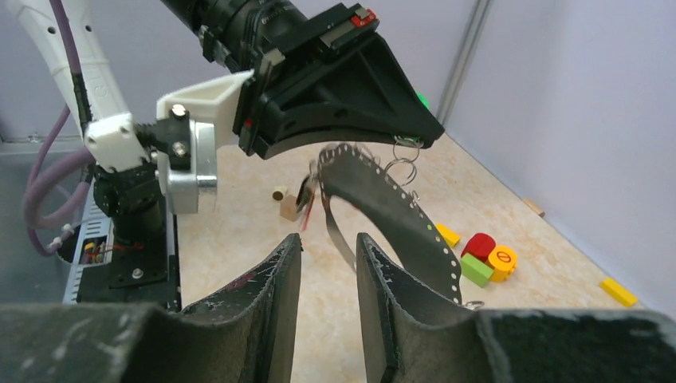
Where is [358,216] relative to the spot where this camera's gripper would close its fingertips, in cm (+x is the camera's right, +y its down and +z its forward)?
(4.1, 2.2, 49.1)

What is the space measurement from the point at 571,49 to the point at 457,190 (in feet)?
1.144

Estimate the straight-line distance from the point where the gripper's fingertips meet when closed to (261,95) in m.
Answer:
0.081

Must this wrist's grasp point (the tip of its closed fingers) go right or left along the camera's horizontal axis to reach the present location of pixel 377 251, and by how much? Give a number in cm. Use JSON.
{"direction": "right", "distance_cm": 1.7}

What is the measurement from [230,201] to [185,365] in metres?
0.604

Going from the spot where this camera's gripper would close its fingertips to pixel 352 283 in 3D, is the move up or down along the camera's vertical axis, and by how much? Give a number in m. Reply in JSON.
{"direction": "down", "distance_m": 0.114}

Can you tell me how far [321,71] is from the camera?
0.193m

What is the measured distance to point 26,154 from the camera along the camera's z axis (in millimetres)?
621

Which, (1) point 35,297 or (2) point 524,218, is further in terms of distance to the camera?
(2) point 524,218

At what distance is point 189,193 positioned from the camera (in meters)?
0.161

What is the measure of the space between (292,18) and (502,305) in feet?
1.694

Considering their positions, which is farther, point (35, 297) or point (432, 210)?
point (432, 210)

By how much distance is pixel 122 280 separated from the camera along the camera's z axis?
1.493 ft

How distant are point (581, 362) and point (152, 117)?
82.5 centimetres

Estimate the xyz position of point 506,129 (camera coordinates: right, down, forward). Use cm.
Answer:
(40.4, -15.4, 82.4)

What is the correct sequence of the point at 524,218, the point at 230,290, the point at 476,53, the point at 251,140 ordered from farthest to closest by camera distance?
the point at 476,53, the point at 524,218, the point at 251,140, the point at 230,290

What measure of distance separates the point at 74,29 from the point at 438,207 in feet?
2.068

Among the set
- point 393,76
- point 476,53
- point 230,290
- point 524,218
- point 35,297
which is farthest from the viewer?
point 476,53

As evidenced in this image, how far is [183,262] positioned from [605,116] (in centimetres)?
76.7

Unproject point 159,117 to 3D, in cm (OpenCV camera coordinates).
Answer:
(-8.3, -3.5, 15.9)

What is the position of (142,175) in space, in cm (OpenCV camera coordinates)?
(-25.1, -2.4, 43.9)

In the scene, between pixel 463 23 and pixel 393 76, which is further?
pixel 463 23

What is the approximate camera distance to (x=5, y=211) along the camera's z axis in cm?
51.6

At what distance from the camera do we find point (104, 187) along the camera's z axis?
42.5 cm

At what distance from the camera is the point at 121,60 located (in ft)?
2.084

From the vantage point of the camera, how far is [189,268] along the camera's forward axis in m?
0.495

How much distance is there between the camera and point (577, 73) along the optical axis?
661 mm
